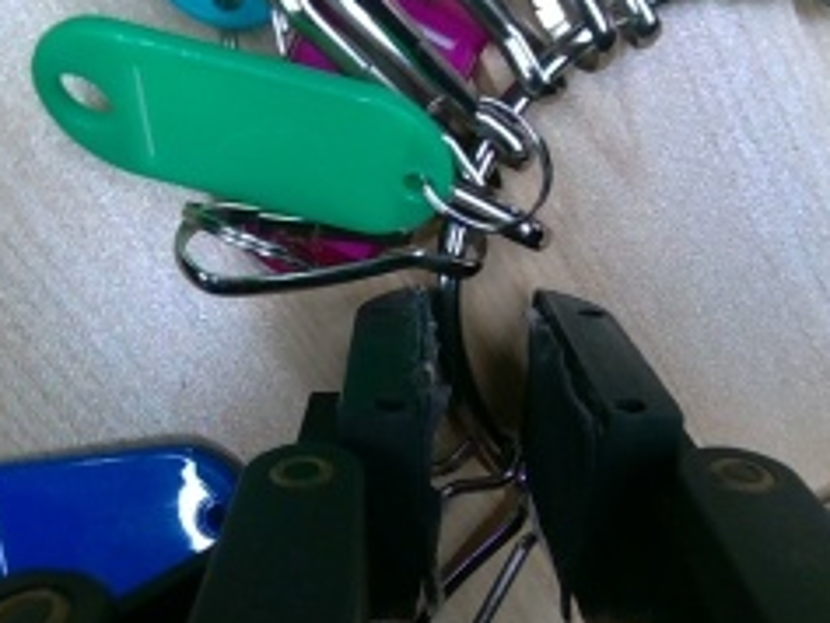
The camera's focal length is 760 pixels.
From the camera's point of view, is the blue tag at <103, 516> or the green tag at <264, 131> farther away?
The blue tag is the more distant one.
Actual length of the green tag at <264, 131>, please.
It's 0.048 m long.
